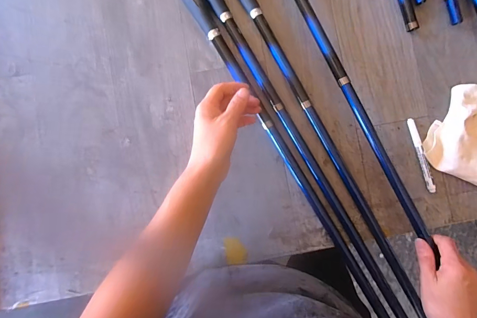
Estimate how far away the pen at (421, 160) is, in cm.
48.7
